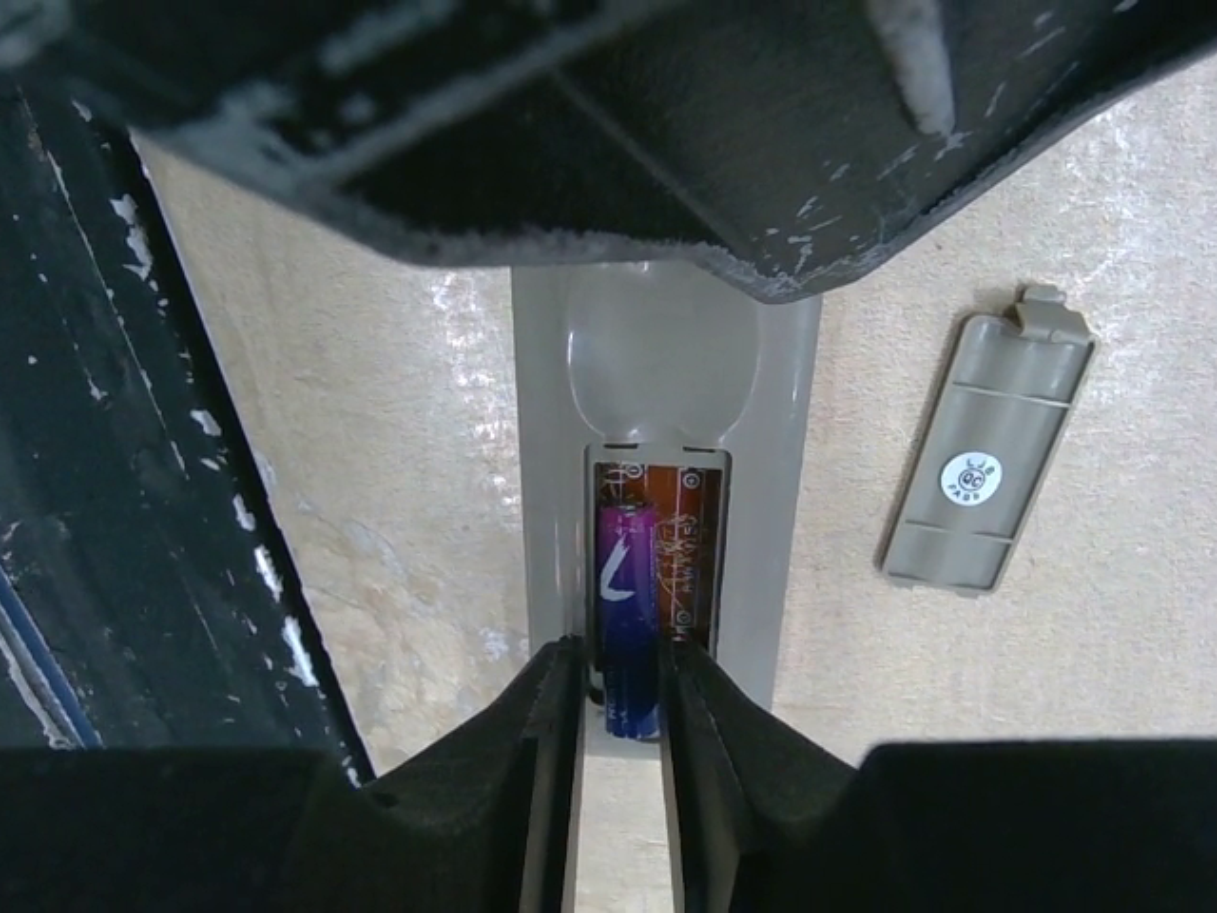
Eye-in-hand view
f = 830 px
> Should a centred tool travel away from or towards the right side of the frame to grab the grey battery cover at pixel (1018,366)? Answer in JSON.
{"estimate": "towards"}
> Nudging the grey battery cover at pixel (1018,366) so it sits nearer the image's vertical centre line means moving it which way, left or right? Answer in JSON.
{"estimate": "left"}
